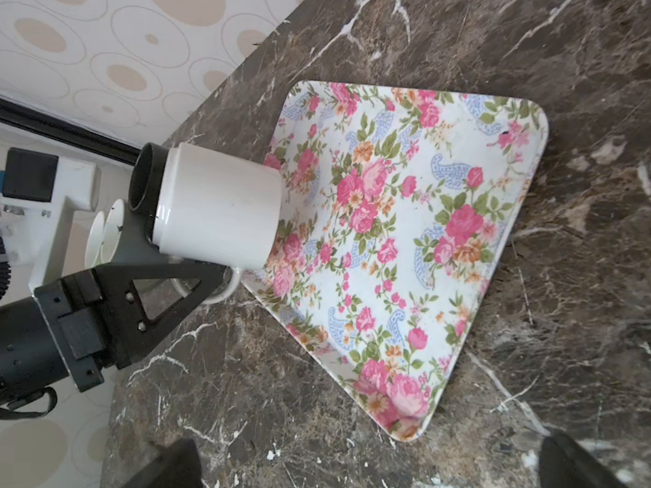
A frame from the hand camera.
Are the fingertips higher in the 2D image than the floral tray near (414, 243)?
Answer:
nope
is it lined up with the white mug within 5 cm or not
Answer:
nope
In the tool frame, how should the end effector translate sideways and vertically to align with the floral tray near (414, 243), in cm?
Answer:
3.3 cm right, 2.7 cm down
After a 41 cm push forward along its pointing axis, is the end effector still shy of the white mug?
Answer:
nope
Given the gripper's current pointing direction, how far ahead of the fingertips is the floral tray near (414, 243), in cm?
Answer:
17.5 cm
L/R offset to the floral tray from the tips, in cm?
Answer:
3.3 cm right
